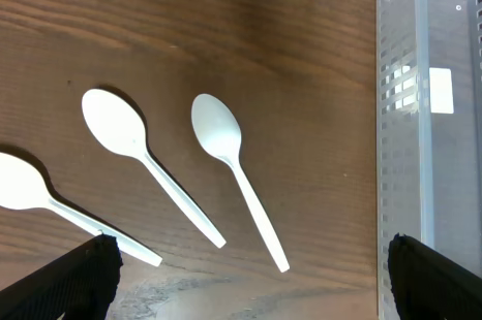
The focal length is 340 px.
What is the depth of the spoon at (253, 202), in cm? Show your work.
True span ≈ 17.1 cm
Edge pixels: (199, 95), (287, 269)
Apparent span = √((287 − 199)² + (269 − 95)²) = 195 px
Distance = focal length × true span ÷ apparent span = 340 × 17.1 ÷ 195 = 29.8 cm
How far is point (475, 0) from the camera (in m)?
0.336
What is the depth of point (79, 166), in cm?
28.0
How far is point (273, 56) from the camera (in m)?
0.315
